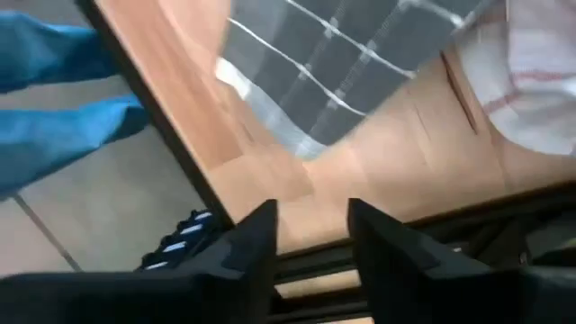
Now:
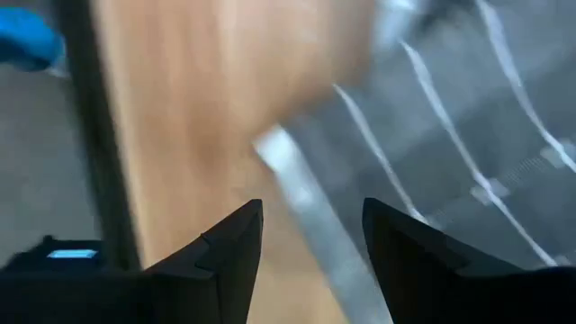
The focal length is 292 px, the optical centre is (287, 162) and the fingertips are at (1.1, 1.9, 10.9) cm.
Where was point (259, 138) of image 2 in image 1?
[215, 69]
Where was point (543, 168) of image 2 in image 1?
out of view
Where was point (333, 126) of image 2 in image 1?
[240, 41]
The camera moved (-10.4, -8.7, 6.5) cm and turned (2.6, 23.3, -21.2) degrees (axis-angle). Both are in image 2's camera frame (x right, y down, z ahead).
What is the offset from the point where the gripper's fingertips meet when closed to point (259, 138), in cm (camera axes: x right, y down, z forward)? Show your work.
Same point in image 1: (215, 69)
Lens distortion: small
With the camera's turn undone = (215, 69) rotated by (-2.6, -23.3, 21.2) degrees = (119, 21)
Shift in x = 119 - 259 = -140 px
Pixels from centre = 119 - 287 = -168 px
Depth = (focal length * move right - pixels from centre * move ahead) / shift = (292 * (-10.4) - (-168) * 6.5) / (-140) = (-3036.8 - (-1092)) / (-140) = -1944.8 / (-140) = 13.9 cm
Right of the camera = (x - centre x) * depth / focal length = (259 - 287) * 13.9 / 292 = -1.3 cm
Down from the camera = (y - centre y) * depth / focal length = (138 - 162) * 13.9 / 292 = -1.1 cm
From the fingertips = (right, down, depth) - fingertips = (-1.3, -1.1, 13.9) - (1.1, 1.9, 10.9) = (-2.4, -3.0, 3.0) cm
Between the fingers? no
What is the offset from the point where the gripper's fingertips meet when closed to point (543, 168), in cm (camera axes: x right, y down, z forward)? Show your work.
Same point in image 1: out of view, so can't triangulate
Depth ~ 12.4 cm
Right of the camera = (x - centre x) * depth / focal length = (543 - 287) * 12.4 / 292 = 10.9 cm
Down from the camera = (y - centre y) * depth / focal length = (168 - 162) * 12.4 / 292 = 0.3 cm
From the fingertips = (right, down, depth) - fingertips = (10.9, 0.3, 12.4) - (1.1, 1.9, 10.9) = (9.8, -1.6, 1.5) cm
Between the fingers? no
